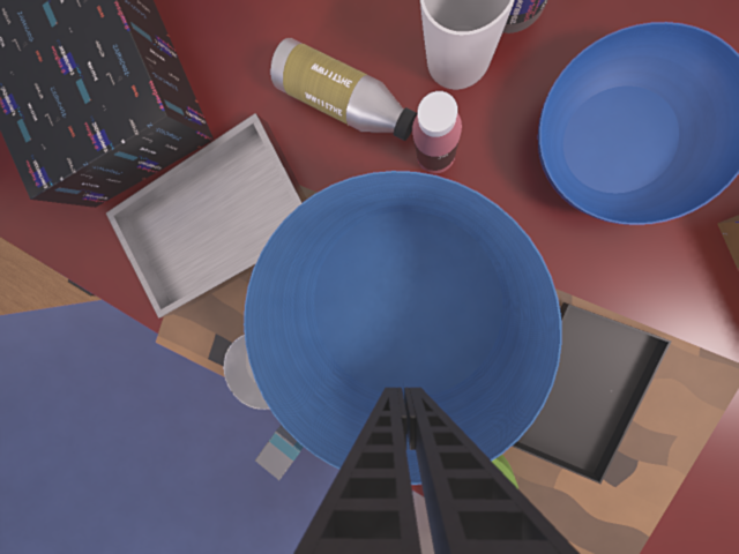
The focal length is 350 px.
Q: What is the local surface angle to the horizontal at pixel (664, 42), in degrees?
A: ~61 deg
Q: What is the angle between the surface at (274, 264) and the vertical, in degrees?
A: ~2 deg
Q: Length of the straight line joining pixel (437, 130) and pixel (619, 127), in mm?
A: ~219 millimeters
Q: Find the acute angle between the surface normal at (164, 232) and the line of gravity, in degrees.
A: ~0 deg
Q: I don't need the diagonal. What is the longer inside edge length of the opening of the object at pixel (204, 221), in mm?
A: ~217 millimeters
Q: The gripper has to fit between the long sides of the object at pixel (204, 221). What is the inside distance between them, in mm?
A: ~132 millimeters
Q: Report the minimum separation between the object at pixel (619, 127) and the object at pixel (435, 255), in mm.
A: ~71 millimeters
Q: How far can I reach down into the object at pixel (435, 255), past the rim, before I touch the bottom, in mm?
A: ~134 millimeters
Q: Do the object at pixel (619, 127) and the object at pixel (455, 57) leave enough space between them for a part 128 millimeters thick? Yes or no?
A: no
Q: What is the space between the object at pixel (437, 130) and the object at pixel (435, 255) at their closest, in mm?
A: ~30 millimeters
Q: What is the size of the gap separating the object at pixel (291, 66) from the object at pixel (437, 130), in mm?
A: ~13 millimeters
